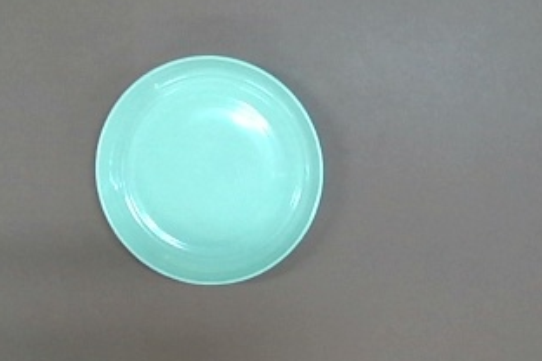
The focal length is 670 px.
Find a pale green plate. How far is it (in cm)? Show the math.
Location: (211, 172)
Endpoints: (209, 56), (209, 285)
Apparent size = 285 − 56 = 229 px
Physical size ≈ 19.8 cm
Distance = focal length × physical size / apparent size = 670 × 19.8 / 229 = 57.9 cm
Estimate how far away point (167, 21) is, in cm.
58.5
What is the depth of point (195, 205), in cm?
60.9
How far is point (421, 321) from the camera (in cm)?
63.2
